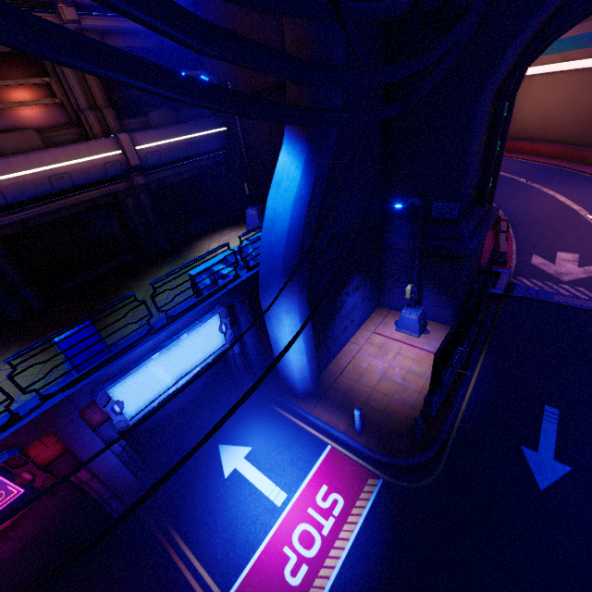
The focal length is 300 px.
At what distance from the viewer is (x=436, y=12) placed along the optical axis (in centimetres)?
661

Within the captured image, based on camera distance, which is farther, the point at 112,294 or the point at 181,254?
the point at 181,254

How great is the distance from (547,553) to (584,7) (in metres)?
14.3

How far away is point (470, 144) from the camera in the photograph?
953cm

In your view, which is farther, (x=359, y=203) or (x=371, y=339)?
(x=371, y=339)

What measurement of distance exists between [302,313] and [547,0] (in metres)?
9.84

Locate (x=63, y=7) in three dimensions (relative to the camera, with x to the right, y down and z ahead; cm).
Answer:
(-669, -829, 852)

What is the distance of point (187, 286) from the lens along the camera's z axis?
10359 mm

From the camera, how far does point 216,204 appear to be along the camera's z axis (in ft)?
50.8

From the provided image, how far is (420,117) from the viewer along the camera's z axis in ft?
32.8

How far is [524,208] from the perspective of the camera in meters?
22.4

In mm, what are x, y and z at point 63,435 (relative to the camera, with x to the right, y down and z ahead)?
(-5056, 3026, 6434)

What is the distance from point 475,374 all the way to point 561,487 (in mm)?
3850

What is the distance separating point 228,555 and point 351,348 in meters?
7.90

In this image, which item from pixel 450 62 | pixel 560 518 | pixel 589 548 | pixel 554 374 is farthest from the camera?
pixel 554 374

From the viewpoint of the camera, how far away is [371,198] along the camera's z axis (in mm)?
4562

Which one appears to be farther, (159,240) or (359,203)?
(159,240)

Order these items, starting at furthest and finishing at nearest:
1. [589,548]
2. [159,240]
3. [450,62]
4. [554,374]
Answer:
[159,240], [554,374], [589,548], [450,62]

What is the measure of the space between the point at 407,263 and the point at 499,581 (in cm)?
981

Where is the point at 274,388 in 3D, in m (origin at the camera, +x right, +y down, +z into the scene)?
(-0.85, 3.58, 11.52)

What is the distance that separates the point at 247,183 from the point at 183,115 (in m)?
3.98

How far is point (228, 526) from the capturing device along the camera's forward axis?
8070 millimetres

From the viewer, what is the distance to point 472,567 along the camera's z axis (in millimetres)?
6711
